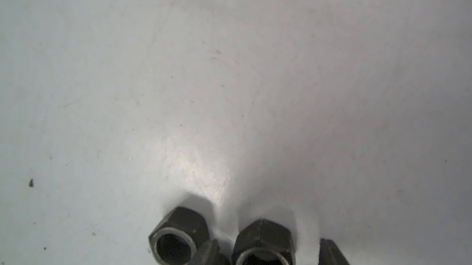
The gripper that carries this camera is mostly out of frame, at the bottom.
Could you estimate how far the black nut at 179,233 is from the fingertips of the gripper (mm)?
37mm
